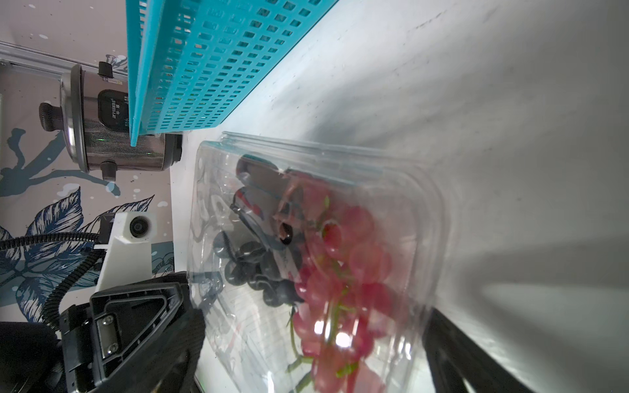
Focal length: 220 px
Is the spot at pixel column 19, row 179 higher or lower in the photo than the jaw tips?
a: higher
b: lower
a
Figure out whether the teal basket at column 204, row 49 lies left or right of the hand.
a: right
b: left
b
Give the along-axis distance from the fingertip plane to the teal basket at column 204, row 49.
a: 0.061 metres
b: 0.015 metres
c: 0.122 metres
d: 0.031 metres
c
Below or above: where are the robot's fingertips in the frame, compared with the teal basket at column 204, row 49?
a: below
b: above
a
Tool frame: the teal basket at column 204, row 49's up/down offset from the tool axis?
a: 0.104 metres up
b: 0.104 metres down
a
